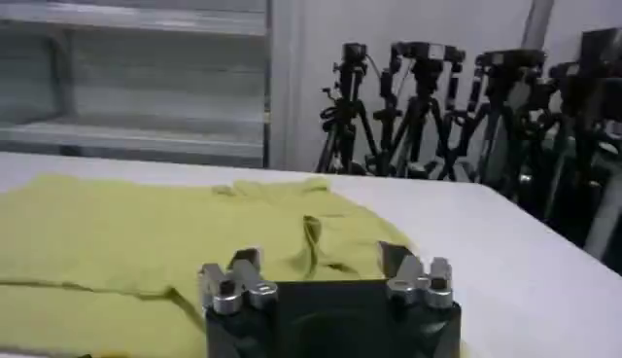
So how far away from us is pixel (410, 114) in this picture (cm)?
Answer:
113.0cm.
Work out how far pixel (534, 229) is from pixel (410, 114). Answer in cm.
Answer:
76.1cm.
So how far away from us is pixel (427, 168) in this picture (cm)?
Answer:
125.6cm.
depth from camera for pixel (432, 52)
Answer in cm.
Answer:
107.7cm.
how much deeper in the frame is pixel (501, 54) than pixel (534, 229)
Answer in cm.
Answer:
63.9cm.
